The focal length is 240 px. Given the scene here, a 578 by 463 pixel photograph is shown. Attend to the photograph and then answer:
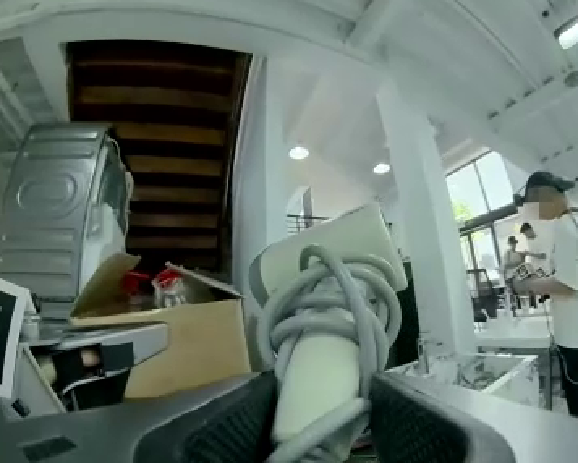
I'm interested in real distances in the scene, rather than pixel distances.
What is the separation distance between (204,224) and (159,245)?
52.6cm

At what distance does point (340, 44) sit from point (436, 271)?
1572 millimetres

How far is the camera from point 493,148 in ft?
7.241

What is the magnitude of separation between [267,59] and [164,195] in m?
1.439

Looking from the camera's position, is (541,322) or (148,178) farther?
(148,178)

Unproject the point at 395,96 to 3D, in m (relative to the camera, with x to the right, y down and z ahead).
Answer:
(0.712, -0.962, 1.505)

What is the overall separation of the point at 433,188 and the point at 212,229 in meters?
2.022

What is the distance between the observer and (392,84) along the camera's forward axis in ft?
5.048

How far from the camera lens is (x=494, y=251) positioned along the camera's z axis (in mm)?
3994

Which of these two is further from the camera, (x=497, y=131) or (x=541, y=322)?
(x=497, y=131)

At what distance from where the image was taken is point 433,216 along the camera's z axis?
46.59 inches

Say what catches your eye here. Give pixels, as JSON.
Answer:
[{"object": "cord-wrapped handle", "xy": [316, 389]}]

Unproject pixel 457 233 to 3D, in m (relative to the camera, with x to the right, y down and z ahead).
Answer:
(0.954, -0.003, 1.197)

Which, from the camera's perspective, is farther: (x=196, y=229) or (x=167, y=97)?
(x=196, y=229)

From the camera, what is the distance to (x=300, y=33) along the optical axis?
1.334 m

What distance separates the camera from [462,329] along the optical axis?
1.002m

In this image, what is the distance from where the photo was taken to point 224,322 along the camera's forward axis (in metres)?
0.714

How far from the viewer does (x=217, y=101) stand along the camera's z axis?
1811 millimetres
